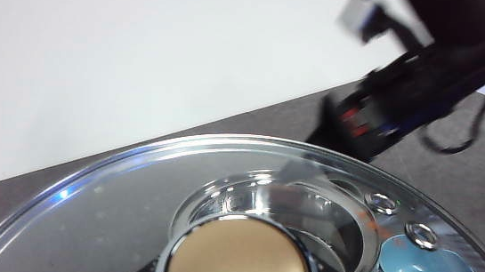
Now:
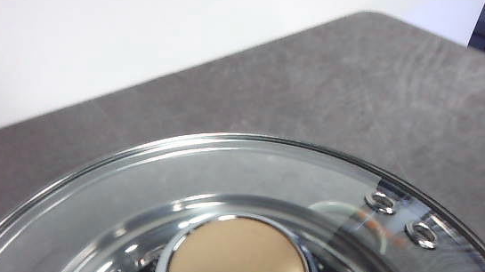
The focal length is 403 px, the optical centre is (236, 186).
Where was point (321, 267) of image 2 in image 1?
on the gripper
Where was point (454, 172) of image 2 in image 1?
[451, 181]
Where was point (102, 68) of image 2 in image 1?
[199, 108]
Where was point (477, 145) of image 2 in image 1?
[474, 164]
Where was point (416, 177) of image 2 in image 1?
[419, 183]
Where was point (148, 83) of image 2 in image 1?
[228, 119]
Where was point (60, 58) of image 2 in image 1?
[174, 100]
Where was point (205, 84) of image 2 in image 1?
[269, 120]
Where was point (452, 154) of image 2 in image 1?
[452, 169]
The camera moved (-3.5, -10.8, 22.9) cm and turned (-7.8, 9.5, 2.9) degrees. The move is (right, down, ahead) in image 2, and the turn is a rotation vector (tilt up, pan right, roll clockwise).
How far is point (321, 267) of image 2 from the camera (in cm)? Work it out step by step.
In image 1: it moves with the camera, so can't triangulate
Estimated depth ≈ 11.9 cm
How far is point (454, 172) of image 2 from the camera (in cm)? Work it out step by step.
In image 1: (451, 181)
Lens distortion: small
With the camera's turn undone = (451, 181) rotated by (7.8, -9.5, -2.9) degrees = (372, 119)
Shift in x = 372 - 454 = -82 px
Pixels from centre = 372 - 236 = 136 px
Depth = (focal length · move right - pixels from centre · move ahead) / shift = (403 · (-3.5) - 136 · 22.9) / (-82) = (-1410.5 - 3114.4) / (-82) = -4524.9 / (-82) = 55.2 cm
